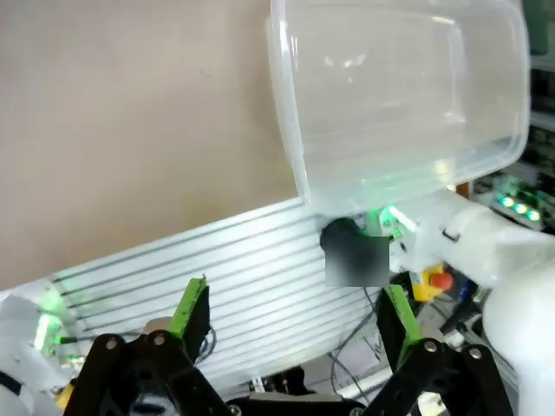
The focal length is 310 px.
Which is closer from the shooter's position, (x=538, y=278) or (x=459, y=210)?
(x=538, y=278)

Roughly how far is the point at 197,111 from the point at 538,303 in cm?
45.3

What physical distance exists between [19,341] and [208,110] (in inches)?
19.18

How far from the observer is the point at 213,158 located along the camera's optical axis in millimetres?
318

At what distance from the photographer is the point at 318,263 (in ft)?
1.954

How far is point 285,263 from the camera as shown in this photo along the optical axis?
1.875ft

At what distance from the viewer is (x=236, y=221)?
0.510 m

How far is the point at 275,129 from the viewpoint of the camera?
32.6 cm

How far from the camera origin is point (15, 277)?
11.42 inches

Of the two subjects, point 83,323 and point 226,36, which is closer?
point 226,36

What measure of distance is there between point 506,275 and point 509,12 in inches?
14.09

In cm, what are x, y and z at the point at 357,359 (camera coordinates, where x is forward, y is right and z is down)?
(72.8, 20.6, 37.5)

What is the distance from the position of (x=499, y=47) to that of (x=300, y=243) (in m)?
0.454

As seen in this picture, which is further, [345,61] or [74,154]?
[345,61]

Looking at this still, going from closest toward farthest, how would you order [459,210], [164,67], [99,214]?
[164,67], [99,214], [459,210]

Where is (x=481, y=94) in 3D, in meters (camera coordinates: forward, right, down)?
(0.363, 0.294, -0.171)

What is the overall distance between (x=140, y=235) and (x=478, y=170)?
0.395 meters

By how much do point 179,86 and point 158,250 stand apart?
0.292m

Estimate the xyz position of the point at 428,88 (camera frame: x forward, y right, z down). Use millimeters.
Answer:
(362, 201, -164)

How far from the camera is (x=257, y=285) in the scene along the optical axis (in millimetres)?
570

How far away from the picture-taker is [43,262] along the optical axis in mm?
297

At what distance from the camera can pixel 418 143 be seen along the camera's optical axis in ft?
1.274

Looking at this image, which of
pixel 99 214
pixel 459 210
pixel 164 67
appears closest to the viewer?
pixel 164 67
